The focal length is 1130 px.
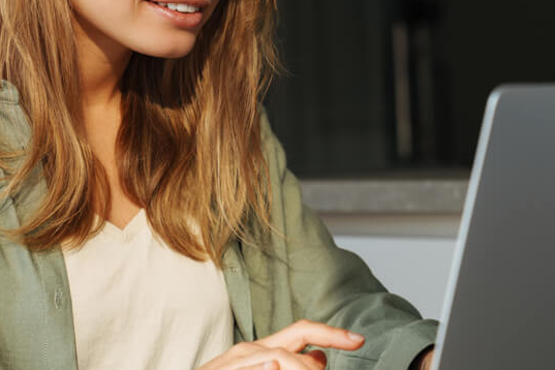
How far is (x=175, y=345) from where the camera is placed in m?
1.26

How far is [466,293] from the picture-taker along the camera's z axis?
56 cm

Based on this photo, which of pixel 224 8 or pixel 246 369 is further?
pixel 224 8

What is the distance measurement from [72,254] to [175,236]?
141 millimetres

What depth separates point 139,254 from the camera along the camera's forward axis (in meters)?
1.24

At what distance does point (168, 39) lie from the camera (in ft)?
3.96

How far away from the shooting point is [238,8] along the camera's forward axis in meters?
1.43

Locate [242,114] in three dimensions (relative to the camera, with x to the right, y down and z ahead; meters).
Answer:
(-0.04, -0.09, 1.42)

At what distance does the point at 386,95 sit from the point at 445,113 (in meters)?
0.48

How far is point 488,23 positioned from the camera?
5.87 m

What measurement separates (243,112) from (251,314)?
0.86ft

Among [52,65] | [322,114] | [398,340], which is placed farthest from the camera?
[322,114]

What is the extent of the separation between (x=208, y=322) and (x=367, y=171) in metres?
1.29

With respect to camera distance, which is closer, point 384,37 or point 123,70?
point 123,70

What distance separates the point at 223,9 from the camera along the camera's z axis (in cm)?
142

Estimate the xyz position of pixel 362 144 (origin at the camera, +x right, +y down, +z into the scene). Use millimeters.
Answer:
(410, -198, 5485)

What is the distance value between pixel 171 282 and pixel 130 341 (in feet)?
0.27

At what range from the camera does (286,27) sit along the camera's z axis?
18.1 ft

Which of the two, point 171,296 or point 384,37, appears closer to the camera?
point 171,296

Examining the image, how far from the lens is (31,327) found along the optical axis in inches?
43.7

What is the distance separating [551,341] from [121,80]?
895 millimetres

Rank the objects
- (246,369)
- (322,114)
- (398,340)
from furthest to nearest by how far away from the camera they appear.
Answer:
(322,114) > (398,340) > (246,369)

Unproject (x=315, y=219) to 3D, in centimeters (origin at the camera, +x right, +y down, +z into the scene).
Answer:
(5, 4, 144)
